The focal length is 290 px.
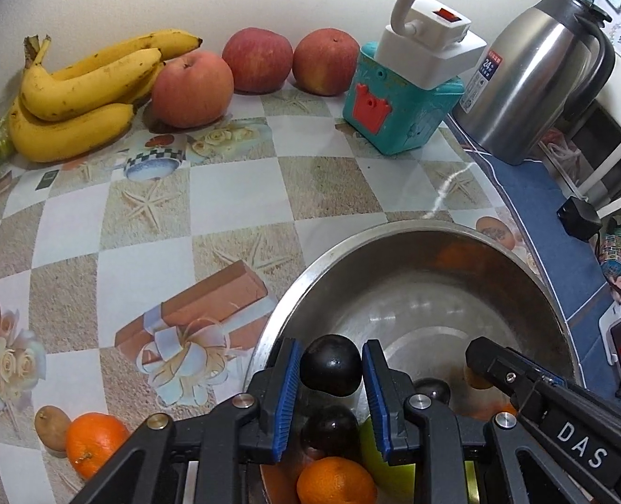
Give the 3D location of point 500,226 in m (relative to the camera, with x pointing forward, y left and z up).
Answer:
(0.229, -0.179, 0.027)

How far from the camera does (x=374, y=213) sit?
0.20 m

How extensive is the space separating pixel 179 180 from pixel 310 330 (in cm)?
14.0

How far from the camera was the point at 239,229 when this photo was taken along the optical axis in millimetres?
176

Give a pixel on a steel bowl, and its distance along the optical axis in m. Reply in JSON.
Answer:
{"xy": [370, 237], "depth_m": 0.152}

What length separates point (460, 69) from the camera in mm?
169

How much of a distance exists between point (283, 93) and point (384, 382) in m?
0.29

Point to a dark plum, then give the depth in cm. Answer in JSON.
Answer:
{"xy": [331, 365], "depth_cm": 11.0}

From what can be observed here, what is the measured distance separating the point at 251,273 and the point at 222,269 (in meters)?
0.02

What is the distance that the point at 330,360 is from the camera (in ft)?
0.37

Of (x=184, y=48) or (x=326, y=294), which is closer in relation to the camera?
(x=326, y=294)

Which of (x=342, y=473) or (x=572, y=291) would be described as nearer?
(x=342, y=473)

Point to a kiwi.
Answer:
(50, 426)

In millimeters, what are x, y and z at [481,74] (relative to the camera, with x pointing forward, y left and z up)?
(261, -207, 228)

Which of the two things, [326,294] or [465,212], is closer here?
[326,294]

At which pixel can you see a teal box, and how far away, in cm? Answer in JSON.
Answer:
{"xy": [398, 110], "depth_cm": 20.1}

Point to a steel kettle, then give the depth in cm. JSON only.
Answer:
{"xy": [533, 82], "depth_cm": 21.5}

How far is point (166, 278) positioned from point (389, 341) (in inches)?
5.35

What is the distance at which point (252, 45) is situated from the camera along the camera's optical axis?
218 millimetres

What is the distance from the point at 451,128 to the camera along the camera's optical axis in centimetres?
30.3

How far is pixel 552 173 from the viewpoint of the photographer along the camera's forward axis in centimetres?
34.6

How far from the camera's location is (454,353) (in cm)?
16.2
